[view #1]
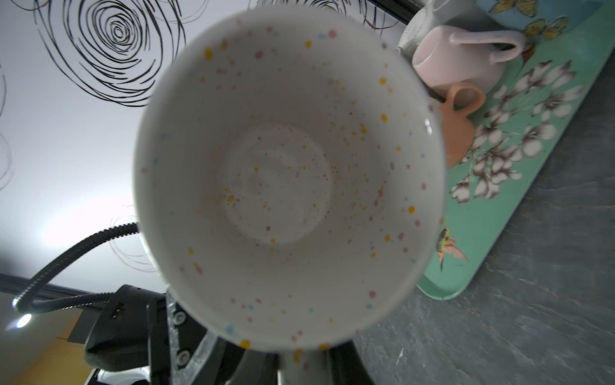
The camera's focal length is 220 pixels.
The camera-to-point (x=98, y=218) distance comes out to 60 centimeters.
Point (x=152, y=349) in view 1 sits 14 centimeters from the camera.
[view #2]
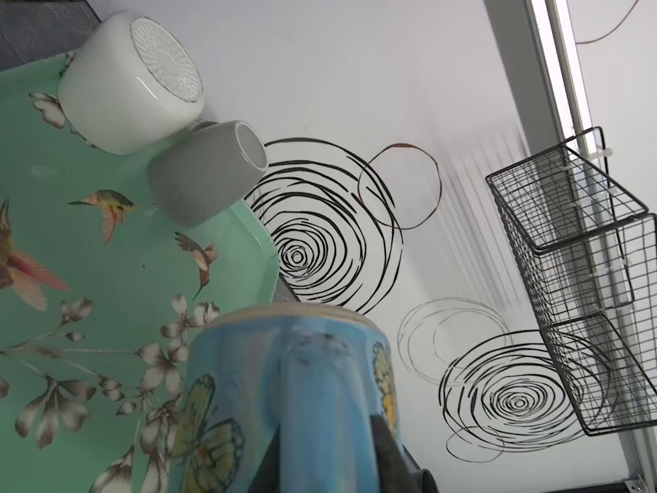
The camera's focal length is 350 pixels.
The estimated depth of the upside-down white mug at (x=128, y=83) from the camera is 27 centimeters.
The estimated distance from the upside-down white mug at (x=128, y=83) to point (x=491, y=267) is 51 centimeters.
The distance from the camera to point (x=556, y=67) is 35 centimeters.
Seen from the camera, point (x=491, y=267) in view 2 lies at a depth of 54 centimeters.
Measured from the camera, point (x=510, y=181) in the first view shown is 25 centimeters away.
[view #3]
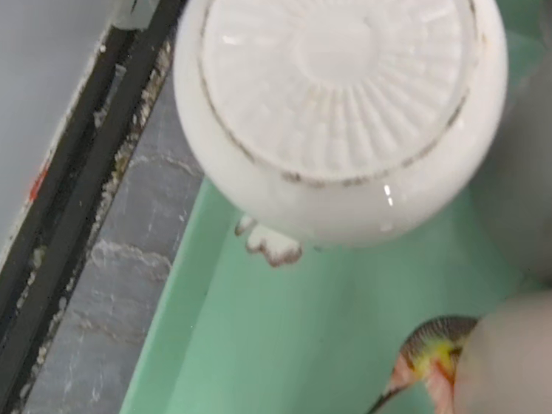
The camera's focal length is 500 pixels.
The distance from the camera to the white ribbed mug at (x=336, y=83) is 13 centimeters.
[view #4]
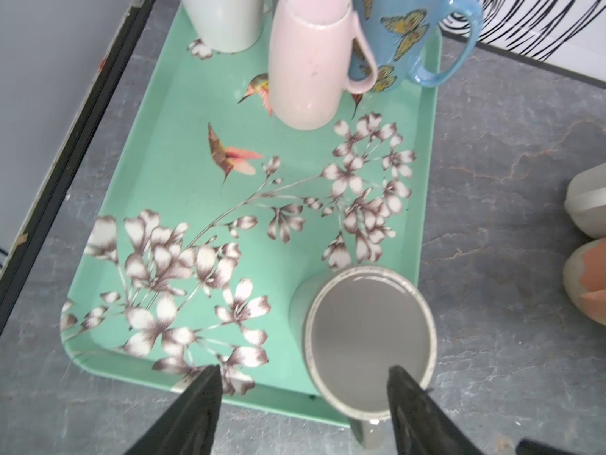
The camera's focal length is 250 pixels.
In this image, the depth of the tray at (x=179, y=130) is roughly 27 centimeters.
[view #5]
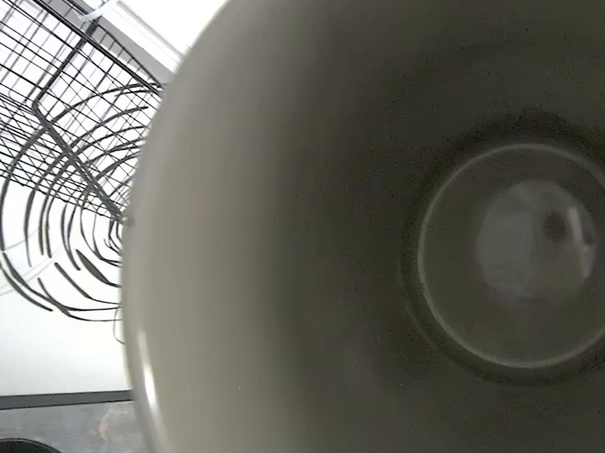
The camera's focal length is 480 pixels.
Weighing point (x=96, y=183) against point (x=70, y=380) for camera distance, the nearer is point (x=96, y=183).
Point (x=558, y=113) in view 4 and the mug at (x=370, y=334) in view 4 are 40 centimeters apart.
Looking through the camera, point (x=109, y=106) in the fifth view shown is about 53 centimeters away.
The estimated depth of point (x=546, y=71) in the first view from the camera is 25 centimeters.
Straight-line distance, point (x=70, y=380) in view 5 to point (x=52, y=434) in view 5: 10 centimeters.
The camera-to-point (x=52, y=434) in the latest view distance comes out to 60 centimeters.
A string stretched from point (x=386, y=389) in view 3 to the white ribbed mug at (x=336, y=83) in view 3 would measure 12 centimeters.
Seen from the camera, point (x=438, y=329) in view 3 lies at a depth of 19 centimeters.
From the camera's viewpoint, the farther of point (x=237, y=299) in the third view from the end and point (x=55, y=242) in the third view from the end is point (x=55, y=242) in the third view from the end.
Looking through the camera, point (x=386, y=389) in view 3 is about 19 centimeters away.
